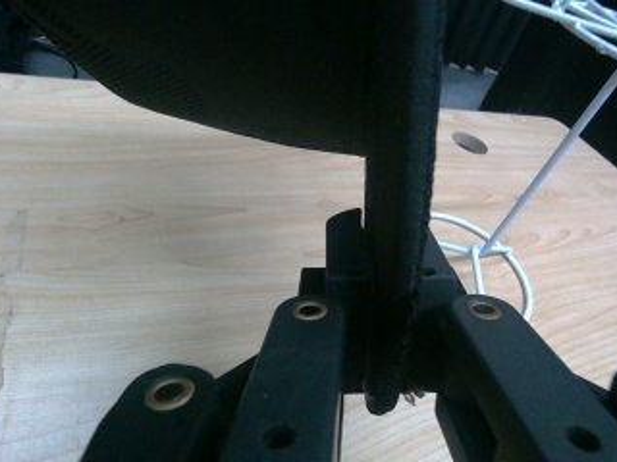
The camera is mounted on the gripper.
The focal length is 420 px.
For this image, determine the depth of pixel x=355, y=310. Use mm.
83 mm.
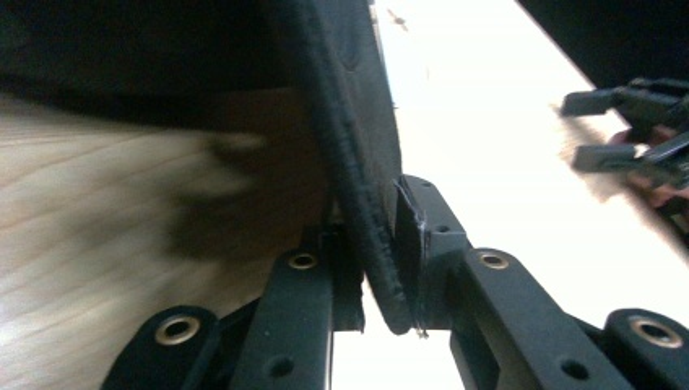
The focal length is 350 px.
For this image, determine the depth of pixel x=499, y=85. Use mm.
312 mm.
